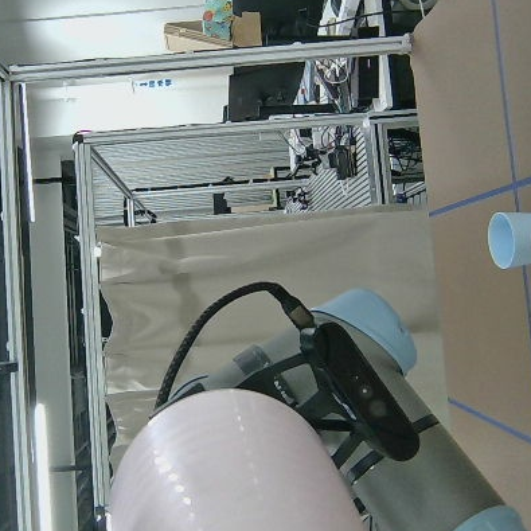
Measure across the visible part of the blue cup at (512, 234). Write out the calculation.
True span ≈ 6.9 cm
Endpoints: (512, 213), (512, 266)
Apparent span = 266 − 213 = 53 px
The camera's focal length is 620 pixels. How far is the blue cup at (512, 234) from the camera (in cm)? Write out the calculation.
Depth = focal length × true span ÷ apparent span = 620 × 6.9 ÷ 53 = 80.7 cm
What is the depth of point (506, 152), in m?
0.98
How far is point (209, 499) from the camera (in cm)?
17.9
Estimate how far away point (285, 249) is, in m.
1.93
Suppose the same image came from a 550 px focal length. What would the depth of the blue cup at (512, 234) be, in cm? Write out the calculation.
Depth = focal length × true span ÷ apparent span = 550 × 6.9 ÷ 53 = 71.6 cm
